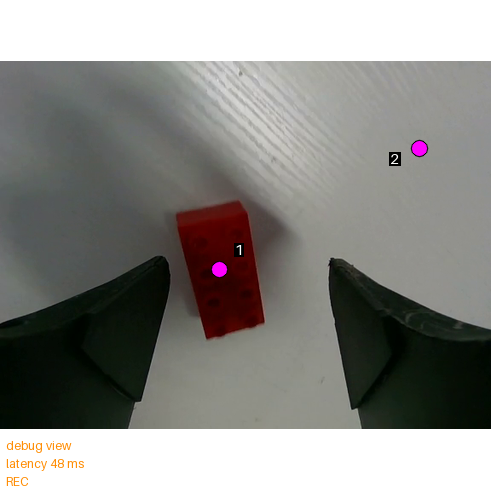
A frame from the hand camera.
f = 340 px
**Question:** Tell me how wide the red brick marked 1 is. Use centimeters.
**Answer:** 3.1 cm

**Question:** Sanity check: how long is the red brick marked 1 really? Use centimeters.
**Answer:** 6.5 cm

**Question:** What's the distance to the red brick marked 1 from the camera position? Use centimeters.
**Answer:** 15.6 cm

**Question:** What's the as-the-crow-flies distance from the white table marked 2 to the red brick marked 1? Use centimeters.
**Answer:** 12.7 cm

